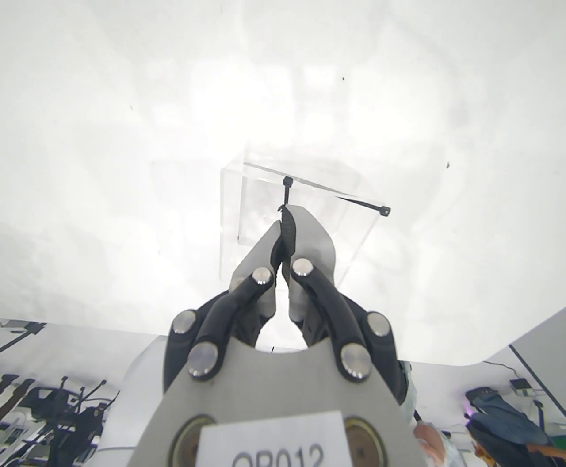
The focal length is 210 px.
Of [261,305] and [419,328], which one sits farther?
[419,328]

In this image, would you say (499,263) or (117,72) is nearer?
(117,72)

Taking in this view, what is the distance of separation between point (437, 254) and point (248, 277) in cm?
18.2

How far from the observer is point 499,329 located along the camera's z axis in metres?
0.239

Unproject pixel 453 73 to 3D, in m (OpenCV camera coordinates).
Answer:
(0.092, -0.083, 0.108)

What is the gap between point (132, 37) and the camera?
0.346ft

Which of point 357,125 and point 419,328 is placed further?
point 419,328

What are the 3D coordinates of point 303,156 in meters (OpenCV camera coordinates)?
(0.013, -0.047, 0.139)

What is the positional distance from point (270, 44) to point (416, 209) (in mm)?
149

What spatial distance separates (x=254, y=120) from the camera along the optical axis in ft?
0.417

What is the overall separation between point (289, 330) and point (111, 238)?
0.232m

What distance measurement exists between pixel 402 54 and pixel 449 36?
2.2 centimetres

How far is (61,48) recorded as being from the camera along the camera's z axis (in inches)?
4.31

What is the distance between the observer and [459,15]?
9.5cm

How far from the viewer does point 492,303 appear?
0.214 meters

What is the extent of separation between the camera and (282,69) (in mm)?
111

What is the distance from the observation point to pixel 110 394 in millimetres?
2897

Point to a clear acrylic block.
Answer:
[248, 221]
